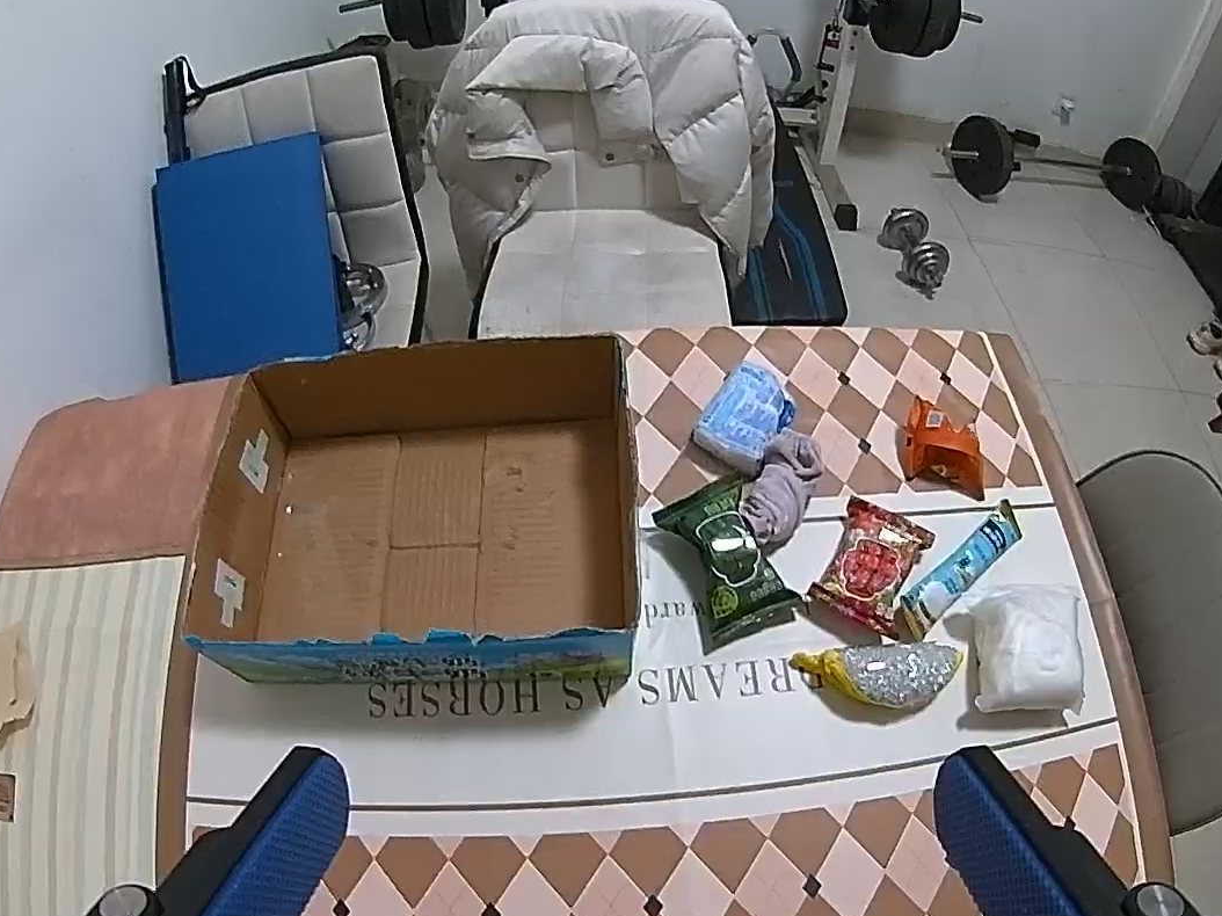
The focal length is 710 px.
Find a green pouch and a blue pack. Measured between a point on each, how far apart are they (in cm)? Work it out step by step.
Green pouch: at (729, 562), depth ≈ 55.8 cm
Blue pack: at (741, 412), depth ≈ 63.3 cm
Gap across the image ≈ 13.6 cm
Depth gap = 63.3 − 55.8 = 7.5 cm
Distance = √(gap across the image² + depth gap²) = √(13.6² + 7.5²) = 15.5 cm
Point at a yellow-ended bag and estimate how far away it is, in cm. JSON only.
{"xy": [892, 675], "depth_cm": 52.7}
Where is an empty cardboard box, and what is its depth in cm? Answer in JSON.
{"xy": [428, 510], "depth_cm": 60.9}
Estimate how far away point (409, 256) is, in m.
1.189
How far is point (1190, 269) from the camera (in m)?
2.039
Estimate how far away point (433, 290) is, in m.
1.427
